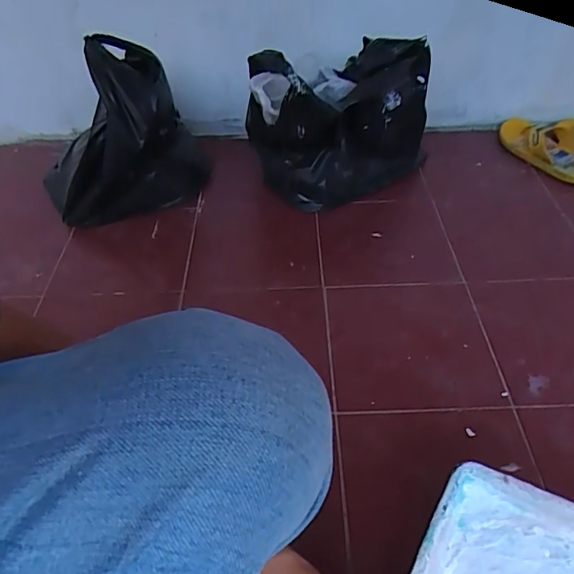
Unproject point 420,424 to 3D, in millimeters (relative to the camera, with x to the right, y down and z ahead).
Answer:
(149, 154, 552)

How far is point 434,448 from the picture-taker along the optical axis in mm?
529

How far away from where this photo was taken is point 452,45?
2.858ft

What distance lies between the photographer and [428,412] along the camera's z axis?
561 mm

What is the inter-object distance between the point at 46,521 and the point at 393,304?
57.7 cm

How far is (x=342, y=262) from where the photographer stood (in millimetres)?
735

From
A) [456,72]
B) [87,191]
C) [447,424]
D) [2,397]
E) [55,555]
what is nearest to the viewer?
[55,555]

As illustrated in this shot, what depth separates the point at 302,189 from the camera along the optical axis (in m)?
0.853

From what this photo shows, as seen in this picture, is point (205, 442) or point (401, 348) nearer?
point (205, 442)

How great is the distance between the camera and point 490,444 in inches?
20.68

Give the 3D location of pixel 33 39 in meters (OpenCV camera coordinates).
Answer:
(-0.413, -0.403, 0.803)

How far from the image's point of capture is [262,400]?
15.8 centimetres

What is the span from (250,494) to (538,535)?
31.5 centimetres

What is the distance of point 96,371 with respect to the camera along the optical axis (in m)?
0.170

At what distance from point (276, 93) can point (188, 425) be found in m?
0.631

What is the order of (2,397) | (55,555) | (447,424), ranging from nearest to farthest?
(55,555) < (2,397) < (447,424)

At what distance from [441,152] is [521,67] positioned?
25.4cm

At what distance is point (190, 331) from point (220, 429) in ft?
0.141

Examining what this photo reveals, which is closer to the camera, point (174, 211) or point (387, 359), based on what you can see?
point (387, 359)

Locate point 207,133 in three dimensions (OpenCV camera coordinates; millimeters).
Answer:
(-168, -326, 1045)

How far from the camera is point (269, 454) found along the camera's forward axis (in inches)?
5.95

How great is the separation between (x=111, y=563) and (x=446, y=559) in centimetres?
30.5
